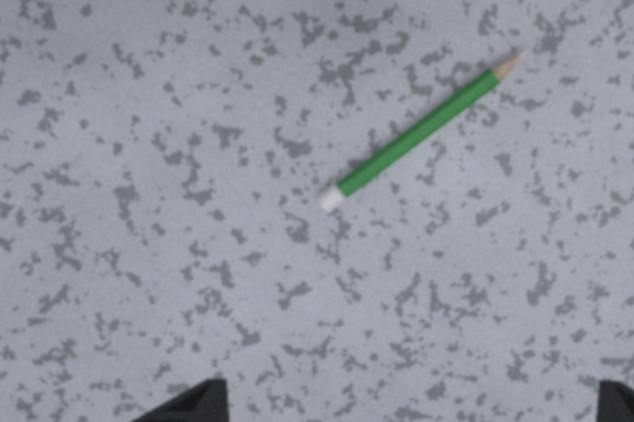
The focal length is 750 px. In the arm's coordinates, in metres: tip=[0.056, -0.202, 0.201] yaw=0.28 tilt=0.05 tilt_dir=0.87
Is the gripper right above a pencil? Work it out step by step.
Pencil: pixel (417, 133)
Where the gripper would land: (399, 204)
Error right in the image ~ 0.006 m
Error up in the image ~ 0.029 m
Image right, in the arm's axes = (cos(yaw), sin(yaw)) = (cos(0.28), sin(0.28)) = (0.961, 0.276)
Image up, in the arm's axes = (-sin(yaw), cos(yaw)) = (-0.276, 0.961)
Move = error right * image right + error up * image up = 0.006 * (0.961, 0.276) + 0.029 * (-0.276, 0.961) = (-0.002, 0.030) m
New position = tip + move = (0.056, -0.202) + (-0.002, 0.030) = (0.054, -0.172) m
Length of the move = sqrt((-0.002)**2 + 0.030**2) = 0.030 m
Lined up (within 0.02 m)? 0.030 >= 0.02, so no
